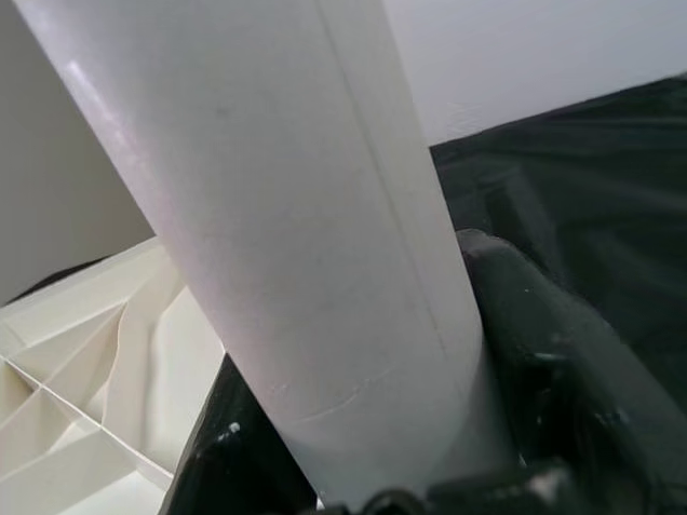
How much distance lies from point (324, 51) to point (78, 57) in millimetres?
34

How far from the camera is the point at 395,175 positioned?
6.3 cm

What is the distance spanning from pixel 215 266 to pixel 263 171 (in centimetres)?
1.5

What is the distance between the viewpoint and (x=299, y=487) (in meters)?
0.066

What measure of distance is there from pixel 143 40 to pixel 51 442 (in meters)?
0.394

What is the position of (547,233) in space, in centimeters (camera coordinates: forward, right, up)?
(41.5, 19.4, 2.3)

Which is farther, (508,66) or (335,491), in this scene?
(508,66)

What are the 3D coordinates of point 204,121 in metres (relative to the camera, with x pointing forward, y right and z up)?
(0.060, -0.019, 0.019)

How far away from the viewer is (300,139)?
0.203 feet

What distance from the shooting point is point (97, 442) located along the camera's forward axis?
0.980 feet

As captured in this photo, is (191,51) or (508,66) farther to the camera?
(508,66)

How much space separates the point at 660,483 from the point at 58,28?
0.093 meters

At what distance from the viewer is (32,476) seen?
0.293m

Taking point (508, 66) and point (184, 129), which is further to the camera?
point (508, 66)

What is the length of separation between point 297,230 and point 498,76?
665 mm

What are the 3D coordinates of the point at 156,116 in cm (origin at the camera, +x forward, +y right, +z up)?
(6.1, -2.6, 2.0)

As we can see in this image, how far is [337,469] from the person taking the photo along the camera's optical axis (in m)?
0.062

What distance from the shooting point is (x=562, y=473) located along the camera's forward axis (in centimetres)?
5.5

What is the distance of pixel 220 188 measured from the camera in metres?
0.062

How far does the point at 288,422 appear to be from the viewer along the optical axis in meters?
0.060
